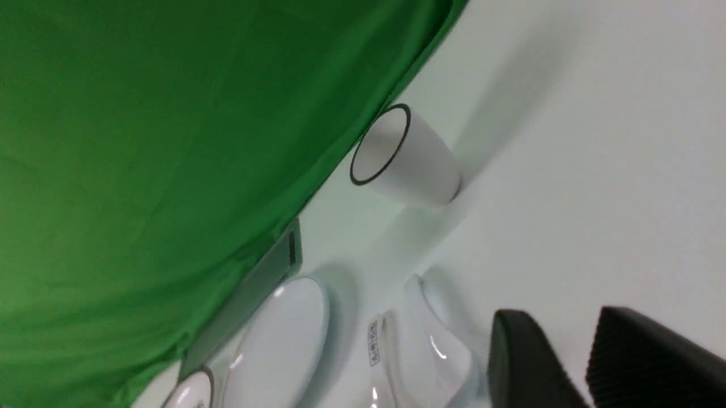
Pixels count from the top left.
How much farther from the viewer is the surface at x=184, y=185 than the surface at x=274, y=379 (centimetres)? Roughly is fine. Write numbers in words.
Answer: Fourteen centimetres
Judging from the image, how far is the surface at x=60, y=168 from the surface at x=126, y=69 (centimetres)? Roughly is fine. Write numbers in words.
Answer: Sixteen centimetres
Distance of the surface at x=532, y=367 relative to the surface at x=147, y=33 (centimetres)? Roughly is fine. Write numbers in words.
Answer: Sixty centimetres
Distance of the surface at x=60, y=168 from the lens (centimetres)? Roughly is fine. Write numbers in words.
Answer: Sixty-five centimetres
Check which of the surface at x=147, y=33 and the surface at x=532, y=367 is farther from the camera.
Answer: The surface at x=147, y=33
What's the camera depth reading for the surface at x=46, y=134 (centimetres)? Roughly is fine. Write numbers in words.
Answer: Sixty-two centimetres
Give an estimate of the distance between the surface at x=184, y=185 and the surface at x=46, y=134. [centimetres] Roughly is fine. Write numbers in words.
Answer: Seventeen centimetres
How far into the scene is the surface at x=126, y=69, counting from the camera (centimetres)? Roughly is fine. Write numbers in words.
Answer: Fifty-nine centimetres
